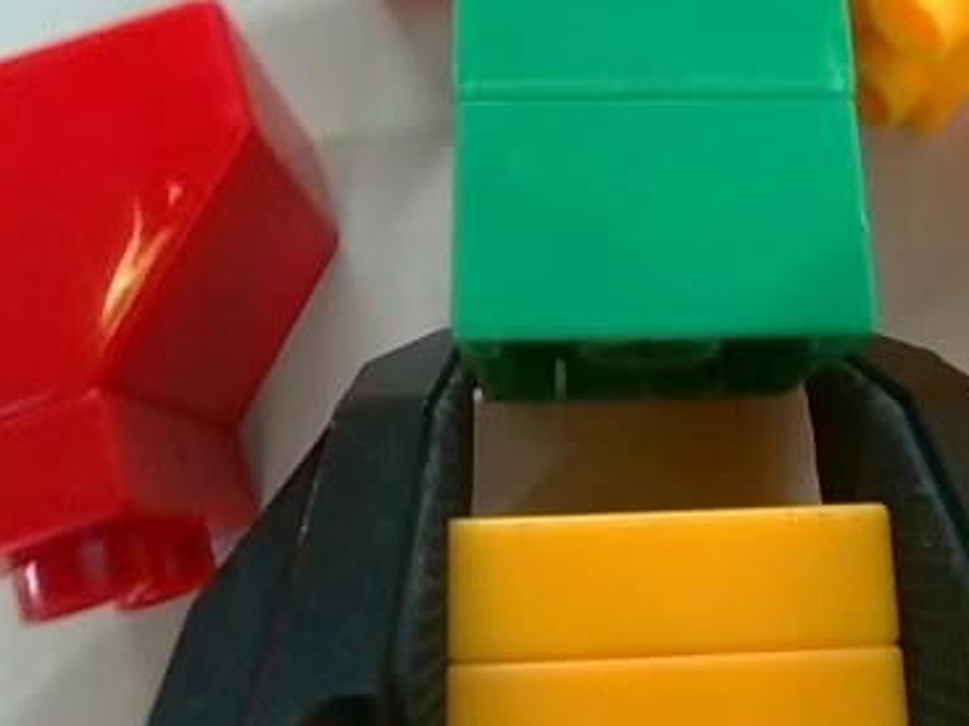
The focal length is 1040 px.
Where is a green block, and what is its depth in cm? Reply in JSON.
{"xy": [664, 240], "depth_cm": 7.7}
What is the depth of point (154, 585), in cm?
8.2
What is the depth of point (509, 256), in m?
0.076
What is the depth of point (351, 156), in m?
0.112
